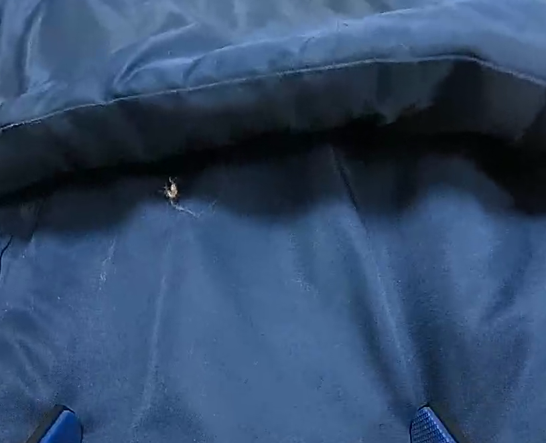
Range to the surface at column 63, row 403? Roughly is fine. Write numbers in words.
Answer: ten centimetres
Taking depth into account, what's the distance between the surface at column 374, row 284 and the surface at column 143, row 122? Roughly is fine. Write numbers in words.
Answer: nine centimetres
In this picture, how far from the camera is the surface at column 374, row 284? Roughly is fine. Write numbers in words.
Answer: twelve centimetres
Say the depth of the surface at column 305, row 291. Roughly is fine. Write numbers in words.
Answer: twelve centimetres
What's the depth of the surface at column 337, row 394 in this frame? Roughly is fine. Write numbers in words.
Answer: ten centimetres
The surface at column 80, row 258 is less than 9 centimetres from camera, true?
Answer: no
In three-dimensional space, how far apart are the surface at column 63, row 403 and the surface at column 337, row 394? Roughly is fine. Write numbers in words.
Answer: eight centimetres
is the surface at column 143, row 122 behind the surface at column 400, row 401 depth-wise
Answer: yes
